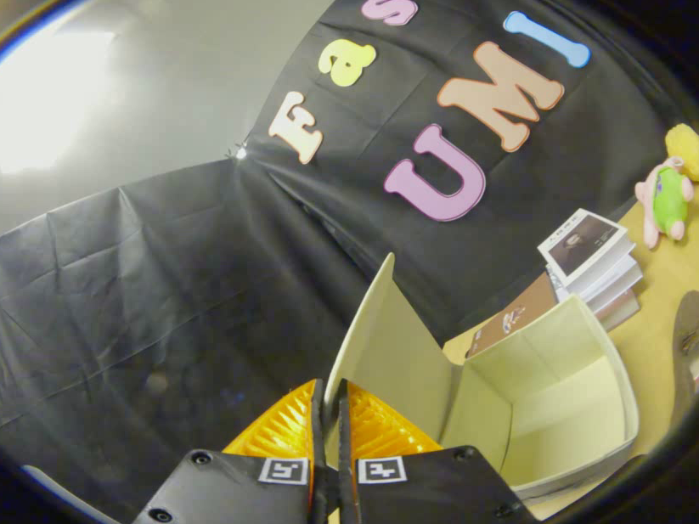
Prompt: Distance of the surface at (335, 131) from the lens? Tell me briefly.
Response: 102 centimetres, roughly.

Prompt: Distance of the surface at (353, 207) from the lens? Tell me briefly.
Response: 114 centimetres, roughly.

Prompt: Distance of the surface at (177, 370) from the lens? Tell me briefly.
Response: 54 centimetres, roughly.

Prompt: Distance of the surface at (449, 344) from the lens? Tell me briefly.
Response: 91 centimetres, roughly.

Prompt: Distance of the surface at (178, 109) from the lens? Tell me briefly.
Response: 102 centimetres, roughly.

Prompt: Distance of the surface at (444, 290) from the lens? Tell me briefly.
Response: 104 centimetres, roughly.

